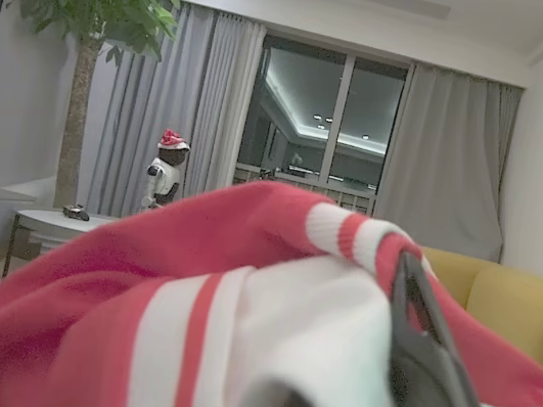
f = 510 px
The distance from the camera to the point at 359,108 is 431cm.
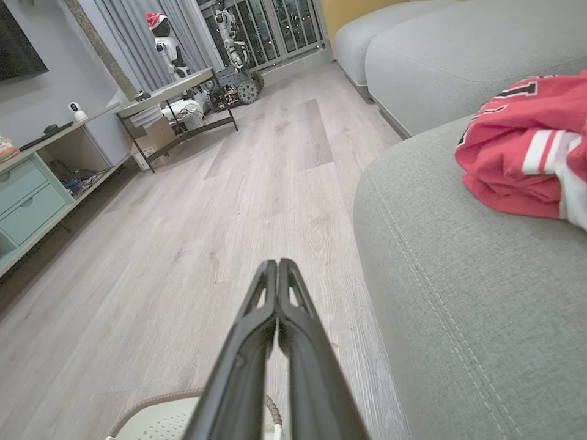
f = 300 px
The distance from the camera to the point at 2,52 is 175cm.
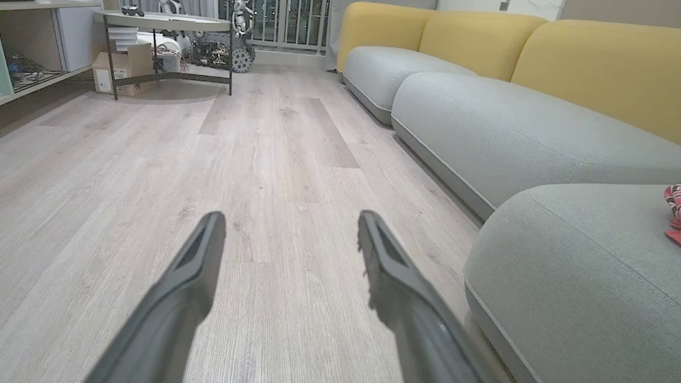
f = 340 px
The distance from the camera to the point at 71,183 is 102cm.
